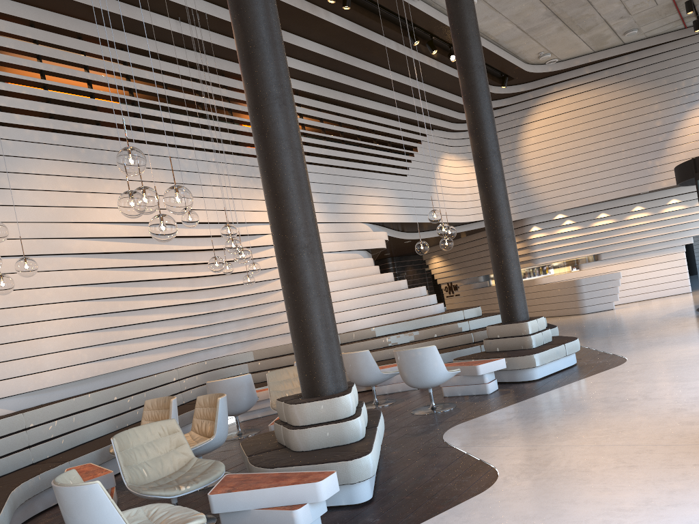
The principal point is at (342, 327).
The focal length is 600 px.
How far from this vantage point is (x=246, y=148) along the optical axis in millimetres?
9410

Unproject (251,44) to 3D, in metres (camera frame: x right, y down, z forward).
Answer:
(-0.69, -2.15, 4.57)

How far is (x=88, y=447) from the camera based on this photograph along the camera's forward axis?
649cm

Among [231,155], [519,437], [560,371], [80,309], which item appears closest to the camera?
[519,437]

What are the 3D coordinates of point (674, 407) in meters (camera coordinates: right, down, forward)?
(2.82, 0.69, 5.12)

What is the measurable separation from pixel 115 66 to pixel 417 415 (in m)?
5.84

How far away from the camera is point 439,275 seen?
2010cm

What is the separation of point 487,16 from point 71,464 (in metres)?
10.4

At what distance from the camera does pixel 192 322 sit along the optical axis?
895 cm

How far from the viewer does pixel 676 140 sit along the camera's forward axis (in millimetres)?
14105

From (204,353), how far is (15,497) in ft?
15.0

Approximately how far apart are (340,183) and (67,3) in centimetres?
548

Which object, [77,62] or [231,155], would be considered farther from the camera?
[231,155]

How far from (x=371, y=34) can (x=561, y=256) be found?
851 centimetres

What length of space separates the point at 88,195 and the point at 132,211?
4033 millimetres

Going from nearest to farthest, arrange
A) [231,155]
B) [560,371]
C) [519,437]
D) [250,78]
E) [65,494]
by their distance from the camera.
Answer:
[65,494]
[250,78]
[519,437]
[560,371]
[231,155]

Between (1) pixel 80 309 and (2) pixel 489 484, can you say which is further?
(1) pixel 80 309

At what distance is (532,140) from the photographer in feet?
50.3

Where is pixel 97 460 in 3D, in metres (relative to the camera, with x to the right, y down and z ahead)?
(-2.53, 1.39, 6.23)

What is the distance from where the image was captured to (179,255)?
837 cm

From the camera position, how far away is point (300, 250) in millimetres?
4619

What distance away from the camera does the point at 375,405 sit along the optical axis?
7.81 m

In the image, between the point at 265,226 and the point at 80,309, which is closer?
the point at 80,309
